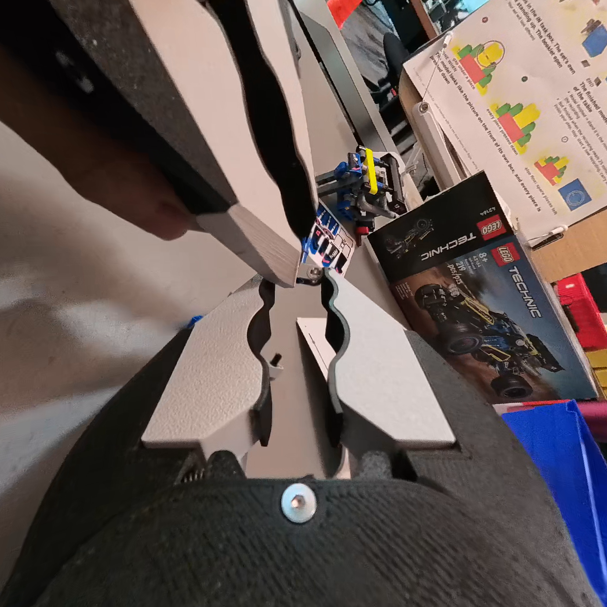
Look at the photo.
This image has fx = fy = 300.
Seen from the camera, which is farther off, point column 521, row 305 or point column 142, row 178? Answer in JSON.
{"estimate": "point column 521, row 305"}
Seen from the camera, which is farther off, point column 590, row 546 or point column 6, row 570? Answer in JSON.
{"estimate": "point column 590, row 546"}
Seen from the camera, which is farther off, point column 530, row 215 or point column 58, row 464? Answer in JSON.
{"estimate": "point column 530, row 215"}
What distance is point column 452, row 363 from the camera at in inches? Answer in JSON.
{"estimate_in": 14.8}
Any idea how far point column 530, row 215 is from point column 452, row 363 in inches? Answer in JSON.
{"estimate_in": 8.2}
